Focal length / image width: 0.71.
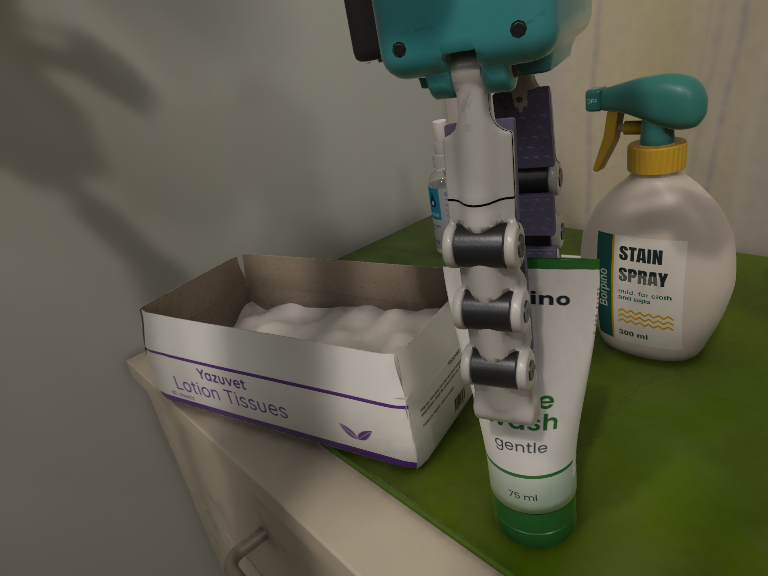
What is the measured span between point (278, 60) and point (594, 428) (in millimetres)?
456

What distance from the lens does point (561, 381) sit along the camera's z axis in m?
0.226

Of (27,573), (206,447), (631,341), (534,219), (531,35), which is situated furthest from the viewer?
(27,573)

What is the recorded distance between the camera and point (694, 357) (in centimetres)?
37.0

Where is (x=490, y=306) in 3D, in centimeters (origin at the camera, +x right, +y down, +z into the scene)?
(3.5, 0.6, 18.4)

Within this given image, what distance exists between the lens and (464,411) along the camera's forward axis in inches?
14.15

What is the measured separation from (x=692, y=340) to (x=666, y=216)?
0.277 ft

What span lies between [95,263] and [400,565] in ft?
1.238

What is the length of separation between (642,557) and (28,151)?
496 millimetres

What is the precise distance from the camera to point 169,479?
58.1cm

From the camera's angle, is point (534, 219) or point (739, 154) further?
point (739, 154)

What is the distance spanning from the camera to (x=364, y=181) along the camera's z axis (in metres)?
0.670

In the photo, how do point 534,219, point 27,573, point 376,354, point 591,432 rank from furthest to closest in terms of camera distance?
point 27,573 → point 591,432 → point 376,354 → point 534,219

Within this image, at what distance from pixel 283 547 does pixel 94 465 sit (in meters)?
0.256

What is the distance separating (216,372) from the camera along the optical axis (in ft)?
1.231

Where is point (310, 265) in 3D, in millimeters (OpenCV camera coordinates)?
(-60, -18, 450)

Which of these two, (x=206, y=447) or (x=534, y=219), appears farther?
(x=206, y=447)

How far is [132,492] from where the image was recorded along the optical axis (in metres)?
0.556

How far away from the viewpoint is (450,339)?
13.32 inches

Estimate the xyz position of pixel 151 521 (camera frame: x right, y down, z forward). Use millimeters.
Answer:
(-242, 243, 577)

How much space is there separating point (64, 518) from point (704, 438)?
53.6cm

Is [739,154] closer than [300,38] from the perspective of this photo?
Yes

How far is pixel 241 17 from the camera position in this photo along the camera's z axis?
1.737 feet
